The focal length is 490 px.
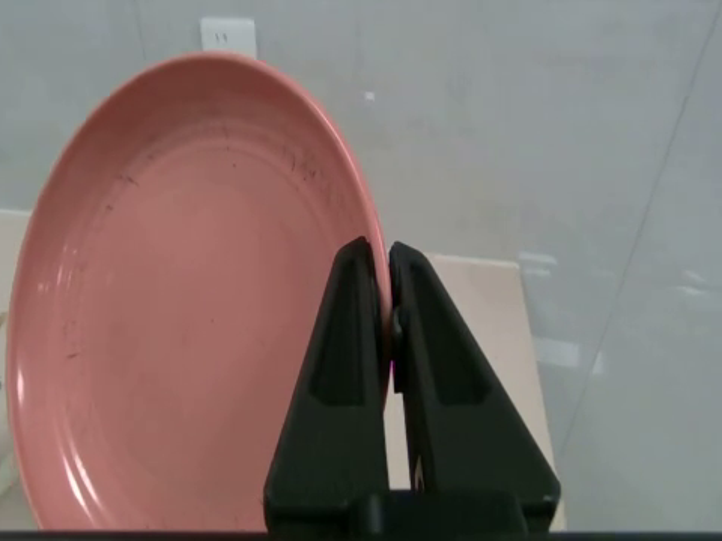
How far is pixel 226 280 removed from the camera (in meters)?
0.16

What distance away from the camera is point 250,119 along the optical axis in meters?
0.15

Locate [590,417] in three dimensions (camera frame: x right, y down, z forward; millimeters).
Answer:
(452, 291, 970)

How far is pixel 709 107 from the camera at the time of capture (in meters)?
0.62

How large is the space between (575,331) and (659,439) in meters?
0.34

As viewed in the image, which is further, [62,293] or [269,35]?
[269,35]

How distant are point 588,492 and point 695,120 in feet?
2.75

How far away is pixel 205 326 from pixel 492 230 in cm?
66.5

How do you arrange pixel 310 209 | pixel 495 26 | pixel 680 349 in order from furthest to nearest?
pixel 680 349 → pixel 495 26 → pixel 310 209

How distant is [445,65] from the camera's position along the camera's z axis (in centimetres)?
64.4

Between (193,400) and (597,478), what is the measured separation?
3.776ft

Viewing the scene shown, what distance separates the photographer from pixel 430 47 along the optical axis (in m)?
0.63

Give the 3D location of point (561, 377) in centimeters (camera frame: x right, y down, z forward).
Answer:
(37.6, 20.3, 92.4)

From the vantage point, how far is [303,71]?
67.3 centimetres

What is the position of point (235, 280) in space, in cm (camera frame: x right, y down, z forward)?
(-4.2, 0.3, 15.9)

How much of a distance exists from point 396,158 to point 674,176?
0.39m

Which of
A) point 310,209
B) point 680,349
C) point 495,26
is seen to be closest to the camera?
point 310,209

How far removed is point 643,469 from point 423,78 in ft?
3.05

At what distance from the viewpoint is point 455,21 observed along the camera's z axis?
2.010 ft

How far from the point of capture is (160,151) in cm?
17.4

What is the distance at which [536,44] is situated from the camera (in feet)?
2.01

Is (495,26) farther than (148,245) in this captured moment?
Yes
